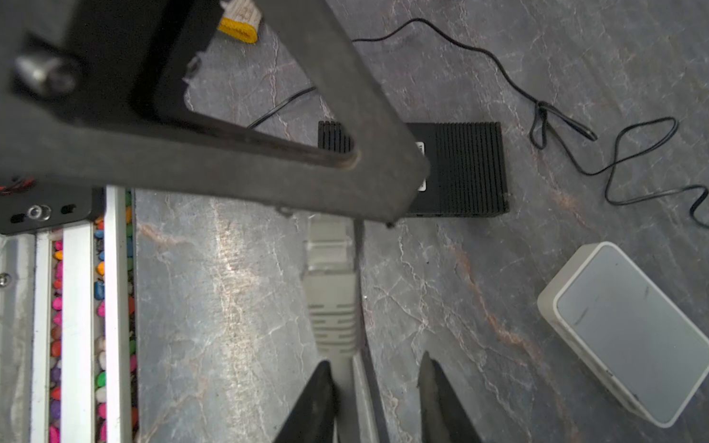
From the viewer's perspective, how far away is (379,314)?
0.245m

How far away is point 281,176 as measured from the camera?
0.063 metres

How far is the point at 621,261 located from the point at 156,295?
13.48 inches

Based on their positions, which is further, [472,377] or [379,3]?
[379,3]

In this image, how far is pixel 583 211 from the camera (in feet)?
0.826

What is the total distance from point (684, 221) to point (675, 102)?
103 millimetres

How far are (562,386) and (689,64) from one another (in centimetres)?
29.9

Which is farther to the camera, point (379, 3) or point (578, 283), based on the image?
point (379, 3)

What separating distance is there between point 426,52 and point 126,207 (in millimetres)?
280

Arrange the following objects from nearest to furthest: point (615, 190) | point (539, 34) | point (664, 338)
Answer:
point (664, 338), point (615, 190), point (539, 34)

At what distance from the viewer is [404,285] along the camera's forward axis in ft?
0.813

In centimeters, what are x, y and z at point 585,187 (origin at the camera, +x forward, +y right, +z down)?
(25.4, 19.4, -2.7)

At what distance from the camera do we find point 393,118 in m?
0.062

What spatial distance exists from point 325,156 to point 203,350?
22.2 centimetres

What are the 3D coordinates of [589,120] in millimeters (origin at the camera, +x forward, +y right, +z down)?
(263, 208, -83)

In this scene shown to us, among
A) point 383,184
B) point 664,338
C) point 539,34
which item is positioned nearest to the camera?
point 383,184

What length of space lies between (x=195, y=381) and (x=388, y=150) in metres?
0.245

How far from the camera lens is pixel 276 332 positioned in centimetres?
24.6

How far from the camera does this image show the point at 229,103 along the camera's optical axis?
0.275 m

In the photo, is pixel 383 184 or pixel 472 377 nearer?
pixel 383 184

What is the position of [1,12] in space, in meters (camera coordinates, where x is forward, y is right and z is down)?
(0.046, -0.048, -0.027)

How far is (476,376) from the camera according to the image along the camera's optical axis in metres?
0.237

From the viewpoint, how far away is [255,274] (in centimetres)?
25.3
